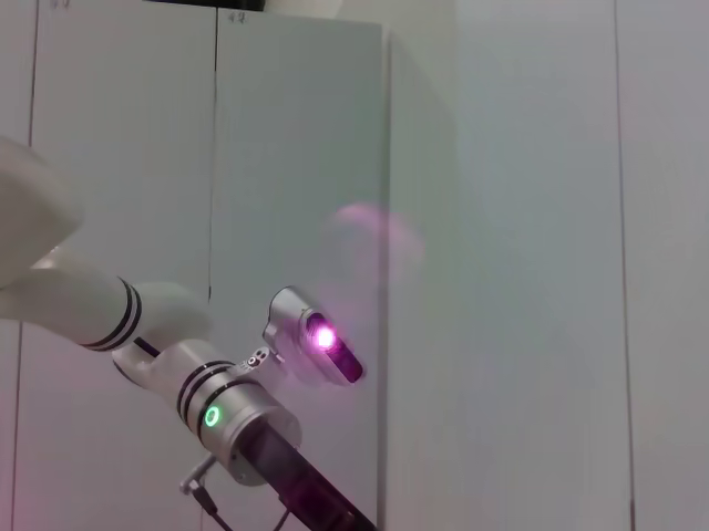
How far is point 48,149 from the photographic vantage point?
1287 millimetres

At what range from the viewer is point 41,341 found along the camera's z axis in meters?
1.292

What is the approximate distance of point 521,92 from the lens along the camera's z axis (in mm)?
805

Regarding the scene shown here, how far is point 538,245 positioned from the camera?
0.756 metres

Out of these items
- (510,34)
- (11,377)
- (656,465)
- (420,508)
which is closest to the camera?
(656,465)

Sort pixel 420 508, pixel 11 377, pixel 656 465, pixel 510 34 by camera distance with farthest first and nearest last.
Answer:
pixel 11 377
pixel 420 508
pixel 510 34
pixel 656 465

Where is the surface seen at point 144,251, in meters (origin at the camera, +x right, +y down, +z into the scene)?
(-0.417, -0.032, 1.292)

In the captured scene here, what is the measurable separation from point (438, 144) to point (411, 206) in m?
0.147

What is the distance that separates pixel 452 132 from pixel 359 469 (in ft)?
2.257

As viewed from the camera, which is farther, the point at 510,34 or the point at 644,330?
the point at 510,34

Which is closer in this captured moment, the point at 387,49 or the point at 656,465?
the point at 656,465

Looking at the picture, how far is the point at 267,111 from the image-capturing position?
1.319 meters

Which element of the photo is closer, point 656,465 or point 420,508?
point 656,465

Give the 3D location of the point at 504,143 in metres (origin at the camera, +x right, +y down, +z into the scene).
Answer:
(0.178, -0.156, 0.838)

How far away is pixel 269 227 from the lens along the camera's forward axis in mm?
1312

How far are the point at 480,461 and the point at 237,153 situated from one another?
2.474ft

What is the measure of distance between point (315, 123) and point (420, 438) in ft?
2.094

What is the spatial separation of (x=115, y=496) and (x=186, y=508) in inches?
5.46

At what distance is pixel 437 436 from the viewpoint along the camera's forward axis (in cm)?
103.4

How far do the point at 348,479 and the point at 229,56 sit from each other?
85.7 cm

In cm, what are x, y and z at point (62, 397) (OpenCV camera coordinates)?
(-57.3, 24.8, 129.5)

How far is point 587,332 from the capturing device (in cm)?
66.9

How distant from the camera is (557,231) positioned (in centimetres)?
72.3
